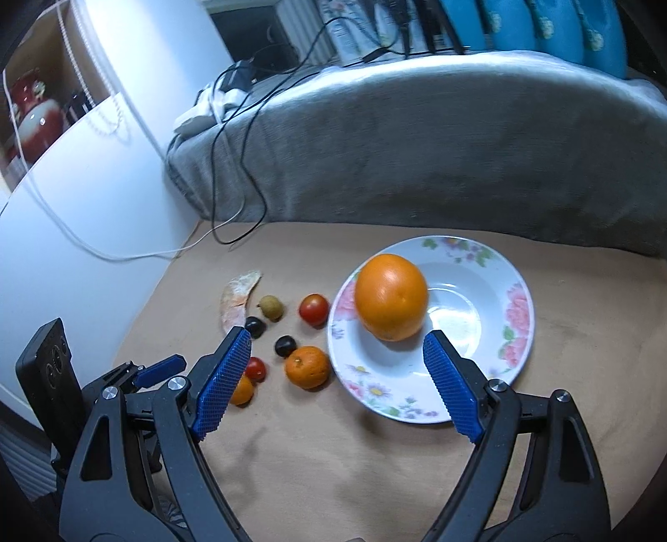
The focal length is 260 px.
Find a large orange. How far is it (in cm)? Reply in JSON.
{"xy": [390, 297], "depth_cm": 18.8}
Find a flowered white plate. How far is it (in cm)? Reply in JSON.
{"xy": [491, 292], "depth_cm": 19.8}
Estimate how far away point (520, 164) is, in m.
0.18
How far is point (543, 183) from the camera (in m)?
0.17
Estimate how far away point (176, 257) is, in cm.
48.6
